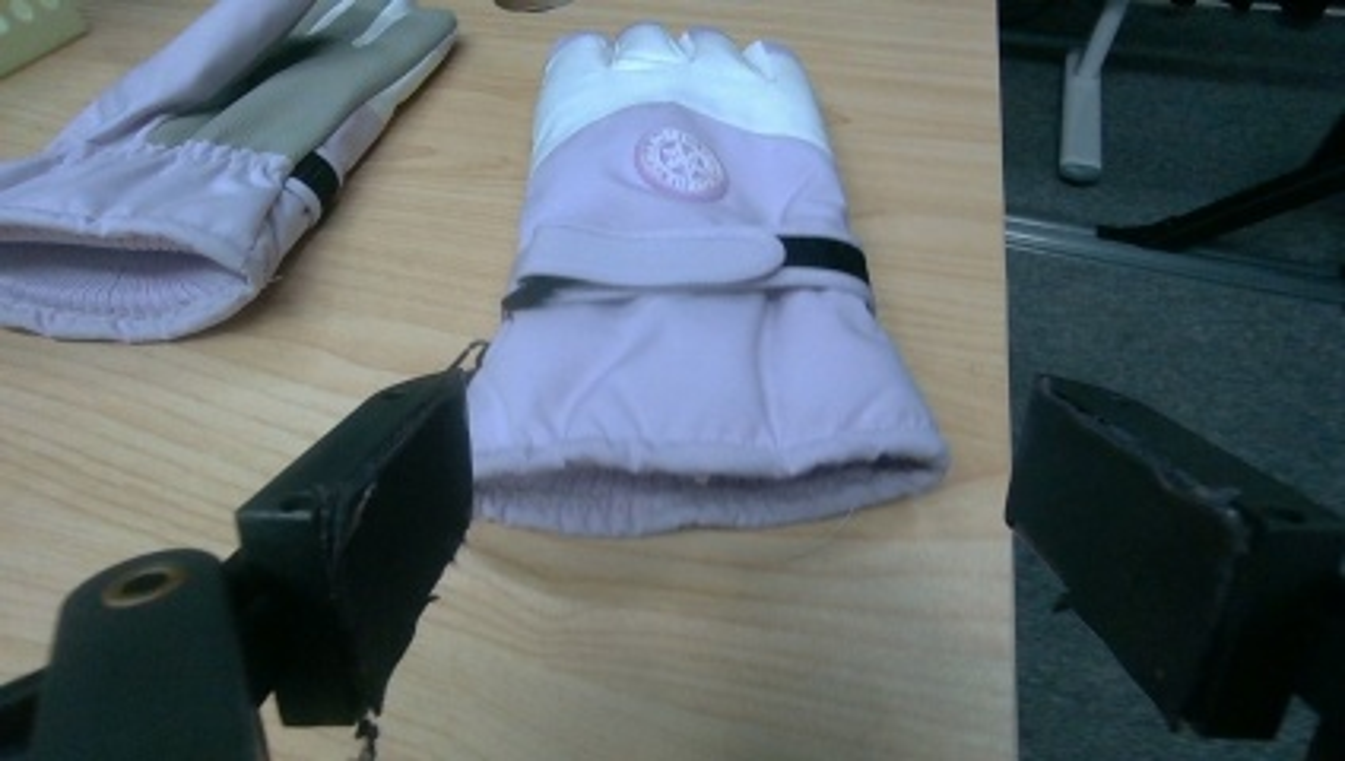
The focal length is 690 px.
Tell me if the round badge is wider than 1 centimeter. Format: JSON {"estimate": true}
